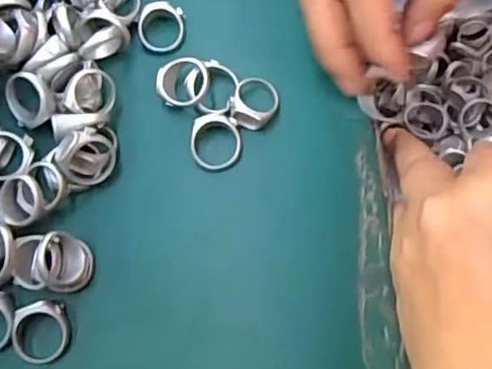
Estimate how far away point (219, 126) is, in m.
0.275
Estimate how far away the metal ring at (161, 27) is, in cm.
29.9
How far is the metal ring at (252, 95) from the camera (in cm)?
28.2
